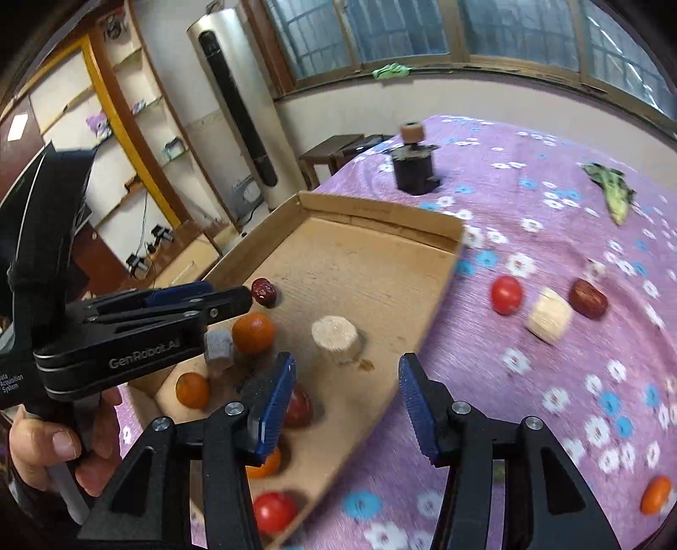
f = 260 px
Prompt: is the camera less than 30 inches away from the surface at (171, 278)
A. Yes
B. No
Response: B

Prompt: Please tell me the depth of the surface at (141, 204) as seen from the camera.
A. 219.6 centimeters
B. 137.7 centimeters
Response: B

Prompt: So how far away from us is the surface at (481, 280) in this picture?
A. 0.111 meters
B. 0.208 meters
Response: B

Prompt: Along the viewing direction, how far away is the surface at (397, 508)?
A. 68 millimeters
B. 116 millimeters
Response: B

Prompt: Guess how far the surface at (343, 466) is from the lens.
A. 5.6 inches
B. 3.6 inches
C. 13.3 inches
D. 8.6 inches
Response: A

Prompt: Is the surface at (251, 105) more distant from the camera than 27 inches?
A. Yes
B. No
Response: A

